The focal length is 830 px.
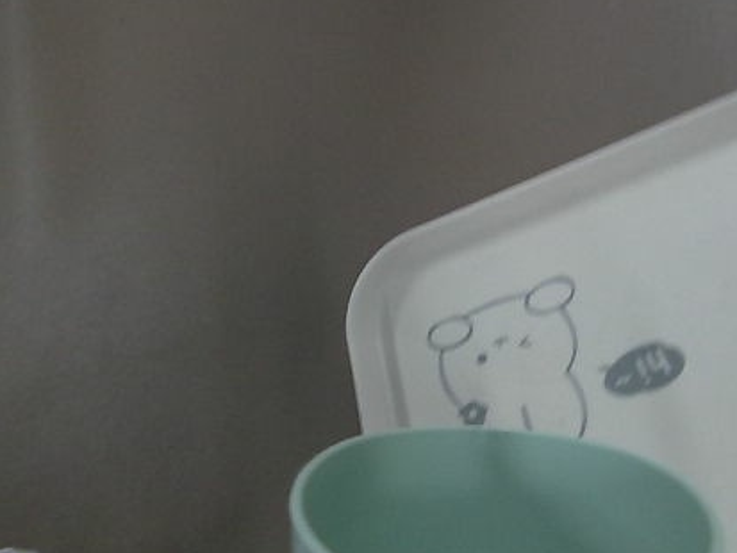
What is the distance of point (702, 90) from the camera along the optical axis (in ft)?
0.980

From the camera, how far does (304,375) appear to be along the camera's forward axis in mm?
347

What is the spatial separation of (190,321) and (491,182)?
0.503 feet

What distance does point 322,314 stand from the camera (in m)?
0.352

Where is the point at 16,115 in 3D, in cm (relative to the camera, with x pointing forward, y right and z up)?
(49.9, -20.4, 9.4)

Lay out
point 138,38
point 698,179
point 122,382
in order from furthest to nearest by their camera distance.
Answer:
1. point 138,38
2. point 122,382
3. point 698,179

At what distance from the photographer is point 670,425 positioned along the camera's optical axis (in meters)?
0.269

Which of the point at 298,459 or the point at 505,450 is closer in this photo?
the point at 505,450

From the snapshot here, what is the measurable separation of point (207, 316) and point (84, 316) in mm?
77

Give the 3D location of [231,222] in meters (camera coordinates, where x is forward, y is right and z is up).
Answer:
(0.393, -0.064, 0.025)

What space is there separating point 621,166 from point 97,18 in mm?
330

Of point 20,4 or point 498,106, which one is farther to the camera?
point 20,4

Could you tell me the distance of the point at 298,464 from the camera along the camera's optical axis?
1.098ft

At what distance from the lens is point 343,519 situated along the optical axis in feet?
0.542

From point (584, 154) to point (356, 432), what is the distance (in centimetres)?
14.0

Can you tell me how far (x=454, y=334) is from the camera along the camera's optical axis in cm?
31.8

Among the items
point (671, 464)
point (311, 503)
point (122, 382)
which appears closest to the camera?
point (311, 503)

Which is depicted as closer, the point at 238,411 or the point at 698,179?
the point at 698,179

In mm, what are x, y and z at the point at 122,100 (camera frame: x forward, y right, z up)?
(458, -132, 95)

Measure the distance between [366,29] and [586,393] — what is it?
0.202m

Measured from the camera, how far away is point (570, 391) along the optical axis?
0.949 feet

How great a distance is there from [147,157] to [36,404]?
0.134m

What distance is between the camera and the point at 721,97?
11.59 inches
